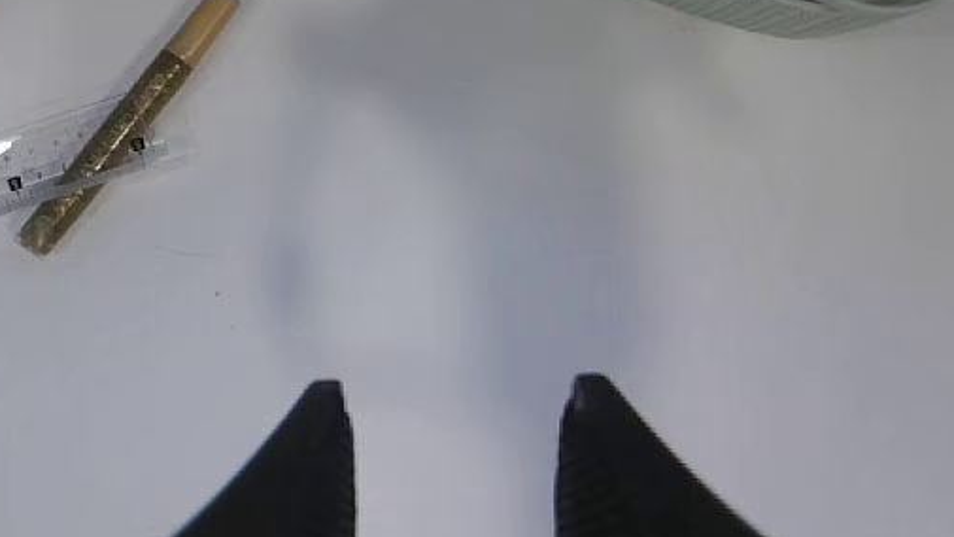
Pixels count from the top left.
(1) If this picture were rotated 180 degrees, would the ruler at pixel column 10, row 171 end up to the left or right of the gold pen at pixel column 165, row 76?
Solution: right
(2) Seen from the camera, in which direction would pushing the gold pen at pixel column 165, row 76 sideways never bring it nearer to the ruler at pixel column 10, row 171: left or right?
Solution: right
